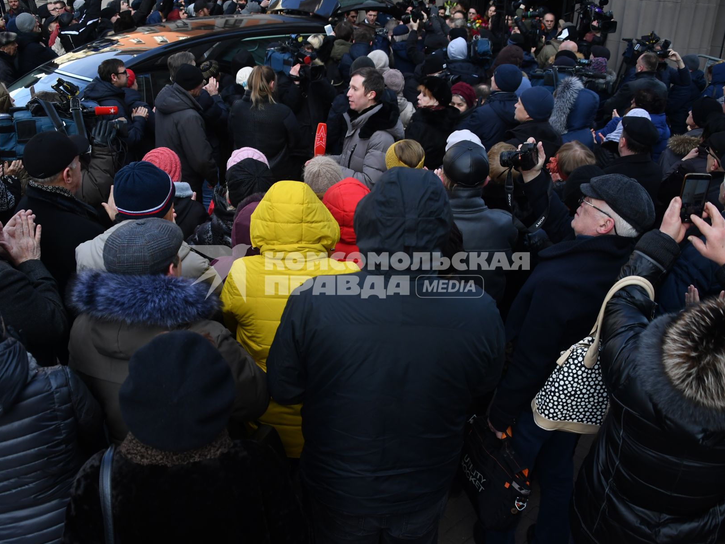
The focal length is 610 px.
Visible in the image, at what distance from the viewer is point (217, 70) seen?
6.69 metres

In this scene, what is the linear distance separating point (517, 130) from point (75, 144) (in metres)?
3.05

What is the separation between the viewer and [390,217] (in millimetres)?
1954

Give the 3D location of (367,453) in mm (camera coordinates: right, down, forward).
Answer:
(17, 604, 2043)

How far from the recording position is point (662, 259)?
218cm

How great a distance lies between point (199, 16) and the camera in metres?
10.1

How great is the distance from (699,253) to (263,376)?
6.42 ft

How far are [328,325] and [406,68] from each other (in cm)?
718

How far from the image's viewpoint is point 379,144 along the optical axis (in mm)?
4567

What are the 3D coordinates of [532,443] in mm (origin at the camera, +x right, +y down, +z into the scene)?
(758, 764, 2734)

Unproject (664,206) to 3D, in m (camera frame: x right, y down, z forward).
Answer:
(2.02, -0.44, 4.14)

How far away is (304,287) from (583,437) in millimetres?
2648

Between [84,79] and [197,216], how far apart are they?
379 centimetres

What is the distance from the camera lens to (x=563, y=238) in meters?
3.70

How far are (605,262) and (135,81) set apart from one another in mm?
5340

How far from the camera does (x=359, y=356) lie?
194 cm

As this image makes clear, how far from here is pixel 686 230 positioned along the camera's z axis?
104 inches

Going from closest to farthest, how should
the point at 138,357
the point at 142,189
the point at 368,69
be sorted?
the point at 138,357 < the point at 142,189 < the point at 368,69

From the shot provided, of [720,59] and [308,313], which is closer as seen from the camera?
[308,313]

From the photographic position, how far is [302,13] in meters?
9.34

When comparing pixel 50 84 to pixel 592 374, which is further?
pixel 50 84

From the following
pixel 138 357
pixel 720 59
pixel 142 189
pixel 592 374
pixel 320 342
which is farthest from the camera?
pixel 720 59

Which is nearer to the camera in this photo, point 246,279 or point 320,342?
point 320,342
